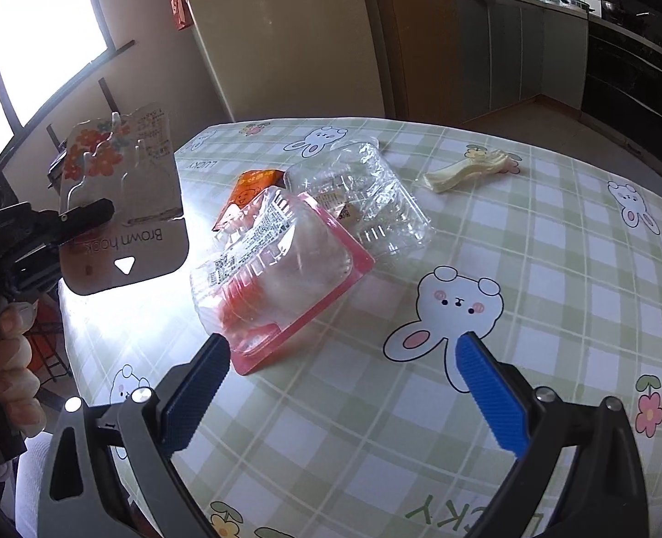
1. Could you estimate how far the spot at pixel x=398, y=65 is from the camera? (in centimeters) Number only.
70.1
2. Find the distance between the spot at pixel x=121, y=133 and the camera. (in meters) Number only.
0.178
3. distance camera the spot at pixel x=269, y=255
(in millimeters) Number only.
189
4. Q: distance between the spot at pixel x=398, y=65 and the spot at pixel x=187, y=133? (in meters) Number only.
0.971
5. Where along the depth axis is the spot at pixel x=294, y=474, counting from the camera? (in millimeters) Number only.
150
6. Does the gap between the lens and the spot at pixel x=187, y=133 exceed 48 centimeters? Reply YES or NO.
YES
